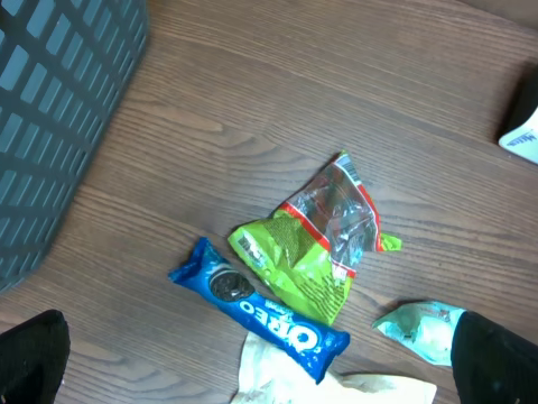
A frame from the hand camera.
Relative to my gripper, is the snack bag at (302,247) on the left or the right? Right, that's it.
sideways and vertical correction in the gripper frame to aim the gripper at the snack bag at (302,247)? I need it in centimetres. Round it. To center the snack bag at (302,247) on the tool axis, the gripper moves 5 centimetres to the right and 14 centimetres down.
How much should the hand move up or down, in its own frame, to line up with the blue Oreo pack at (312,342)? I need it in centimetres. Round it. The up/down offset of the blue Oreo pack at (312,342) from the tool axis, in the end effector's frame, is 22 centimetres down.
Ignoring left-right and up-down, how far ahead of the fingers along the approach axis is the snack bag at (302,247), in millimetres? Something like 253 millimetres.
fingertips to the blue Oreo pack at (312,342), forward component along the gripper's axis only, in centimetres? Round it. Approximately 20 centimetres.
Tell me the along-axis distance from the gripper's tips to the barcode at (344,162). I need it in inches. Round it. Approx. 12 inches.
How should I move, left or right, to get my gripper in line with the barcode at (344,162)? I'd say right.
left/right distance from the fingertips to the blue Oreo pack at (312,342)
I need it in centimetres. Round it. 6 centimetres to the right to line up with the blue Oreo pack at (312,342).
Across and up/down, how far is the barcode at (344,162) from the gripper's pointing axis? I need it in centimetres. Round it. Aligning the claw with the barcode at (344,162) in the gripper frame takes 10 centimetres to the right and 6 centimetres down.
